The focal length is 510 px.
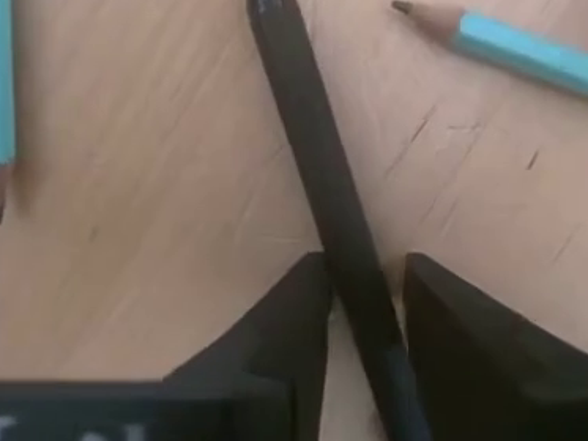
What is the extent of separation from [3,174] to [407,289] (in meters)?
0.07

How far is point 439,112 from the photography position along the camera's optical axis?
82 millimetres

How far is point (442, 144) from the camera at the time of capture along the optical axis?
83 millimetres

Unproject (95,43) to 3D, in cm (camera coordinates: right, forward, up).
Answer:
(-3.1, 7.9, 2.8)

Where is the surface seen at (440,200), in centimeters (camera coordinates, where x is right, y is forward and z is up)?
(2.5, 8.6, 0.3)

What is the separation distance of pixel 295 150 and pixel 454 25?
0.105ft

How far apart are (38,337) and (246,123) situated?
0.169 feet

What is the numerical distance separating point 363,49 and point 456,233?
0.115ft

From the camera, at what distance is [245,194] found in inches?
3.35

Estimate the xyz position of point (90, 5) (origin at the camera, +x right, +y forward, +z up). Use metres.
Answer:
(-0.031, 0.078, 0.033)

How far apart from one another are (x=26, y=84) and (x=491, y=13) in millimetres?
75

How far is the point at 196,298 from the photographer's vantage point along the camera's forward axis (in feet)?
0.29

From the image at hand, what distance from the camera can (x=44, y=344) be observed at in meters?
0.09

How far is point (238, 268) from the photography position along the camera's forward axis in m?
0.09

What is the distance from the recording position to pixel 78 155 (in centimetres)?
8.3

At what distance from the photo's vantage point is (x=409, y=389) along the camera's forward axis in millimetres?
92

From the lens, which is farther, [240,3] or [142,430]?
[240,3]

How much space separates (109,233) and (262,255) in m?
0.03

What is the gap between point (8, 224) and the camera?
0.279ft

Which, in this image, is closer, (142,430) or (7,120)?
(142,430)

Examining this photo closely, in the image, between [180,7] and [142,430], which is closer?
[142,430]
